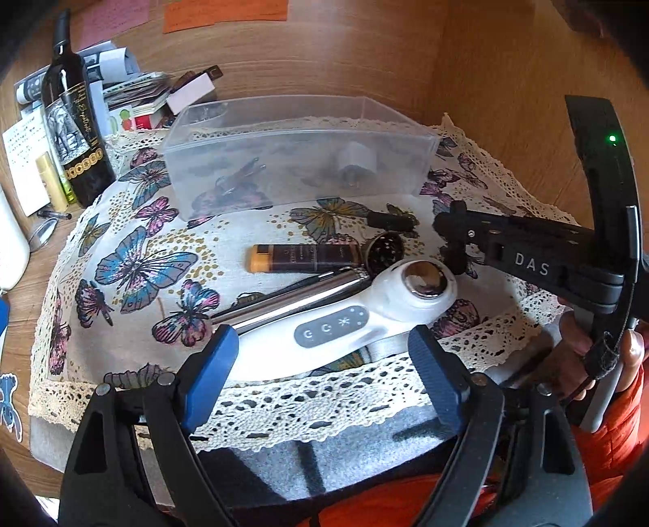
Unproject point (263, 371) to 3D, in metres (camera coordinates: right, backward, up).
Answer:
(-0.031, -0.114, -0.056)

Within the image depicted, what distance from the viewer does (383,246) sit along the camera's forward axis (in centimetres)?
16.7

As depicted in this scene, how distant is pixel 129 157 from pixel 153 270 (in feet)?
0.772

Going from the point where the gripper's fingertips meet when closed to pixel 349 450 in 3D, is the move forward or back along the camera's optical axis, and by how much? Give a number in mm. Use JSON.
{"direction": "back", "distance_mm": 33}

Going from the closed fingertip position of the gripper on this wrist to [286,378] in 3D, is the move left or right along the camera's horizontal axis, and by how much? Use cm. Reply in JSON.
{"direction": "left", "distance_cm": 2.1}

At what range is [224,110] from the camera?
0.865 ft

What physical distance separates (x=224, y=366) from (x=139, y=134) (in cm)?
33.9

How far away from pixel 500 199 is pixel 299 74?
0.395 metres

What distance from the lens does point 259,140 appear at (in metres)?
0.166

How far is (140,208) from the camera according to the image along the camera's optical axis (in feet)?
0.669

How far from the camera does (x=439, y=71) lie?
1.199ft

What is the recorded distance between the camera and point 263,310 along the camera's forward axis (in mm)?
137

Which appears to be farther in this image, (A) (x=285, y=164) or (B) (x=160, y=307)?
(A) (x=285, y=164)

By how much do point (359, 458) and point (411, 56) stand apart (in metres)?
0.590

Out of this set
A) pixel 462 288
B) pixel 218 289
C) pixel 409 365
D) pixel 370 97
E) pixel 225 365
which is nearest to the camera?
pixel 225 365

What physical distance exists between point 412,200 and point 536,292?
0.554ft

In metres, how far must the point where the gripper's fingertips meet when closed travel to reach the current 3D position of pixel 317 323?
0.004

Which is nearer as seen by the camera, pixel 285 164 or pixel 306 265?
pixel 306 265

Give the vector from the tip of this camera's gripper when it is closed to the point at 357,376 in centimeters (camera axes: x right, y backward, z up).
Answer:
(1.8, 0.4, -2.9)

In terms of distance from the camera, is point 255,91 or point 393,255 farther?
point 255,91

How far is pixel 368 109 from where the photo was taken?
0.306m

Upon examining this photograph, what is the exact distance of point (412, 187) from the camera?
260mm

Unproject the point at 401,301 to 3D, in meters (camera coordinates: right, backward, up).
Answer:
(0.041, -0.128, -0.021)

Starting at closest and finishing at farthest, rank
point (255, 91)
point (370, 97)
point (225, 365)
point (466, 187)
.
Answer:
point (225, 365), point (466, 187), point (255, 91), point (370, 97)

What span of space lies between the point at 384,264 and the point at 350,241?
0.149 feet

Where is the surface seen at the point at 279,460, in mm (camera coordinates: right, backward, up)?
(-22, -91, -96)

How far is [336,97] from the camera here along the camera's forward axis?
0.963ft
